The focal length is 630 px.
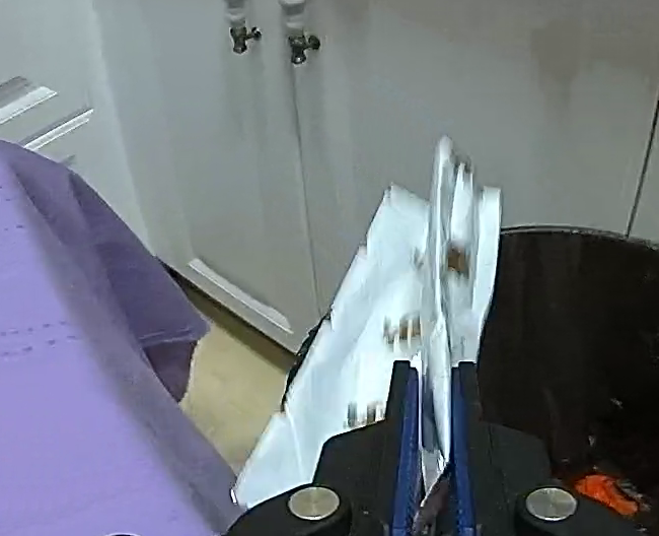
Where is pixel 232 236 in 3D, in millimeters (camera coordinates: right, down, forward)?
(-132, -42, 846)

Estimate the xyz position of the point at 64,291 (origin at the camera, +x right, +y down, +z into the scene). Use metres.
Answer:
(-0.118, 0.012, 0.259)

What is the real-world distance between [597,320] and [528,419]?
79 mm

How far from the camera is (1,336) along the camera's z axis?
0.230m

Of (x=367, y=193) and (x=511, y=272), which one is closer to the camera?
(x=511, y=272)

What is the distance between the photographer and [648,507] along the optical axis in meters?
0.354

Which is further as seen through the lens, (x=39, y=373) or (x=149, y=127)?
(x=149, y=127)

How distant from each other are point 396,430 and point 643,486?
351mm

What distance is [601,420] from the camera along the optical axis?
38.9cm

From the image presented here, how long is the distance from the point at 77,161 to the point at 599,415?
0.796 meters

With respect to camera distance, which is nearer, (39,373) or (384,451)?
(384,451)

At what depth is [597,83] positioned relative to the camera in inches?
15.07

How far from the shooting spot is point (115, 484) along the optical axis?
0.591 ft

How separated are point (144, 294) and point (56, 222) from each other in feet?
0.566

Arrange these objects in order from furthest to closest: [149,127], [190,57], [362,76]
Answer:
[149,127] → [190,57] → [362,76]

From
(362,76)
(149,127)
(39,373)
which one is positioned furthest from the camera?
(149,127)

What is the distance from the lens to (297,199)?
0.689 meters

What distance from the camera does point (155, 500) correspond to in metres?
0.176

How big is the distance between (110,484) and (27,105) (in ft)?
2.475

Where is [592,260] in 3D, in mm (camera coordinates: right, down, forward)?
(157, -4, 353)

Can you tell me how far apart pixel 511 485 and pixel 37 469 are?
6.40 inches

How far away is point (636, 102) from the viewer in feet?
1.214

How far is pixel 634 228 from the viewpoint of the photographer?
0.424 meters
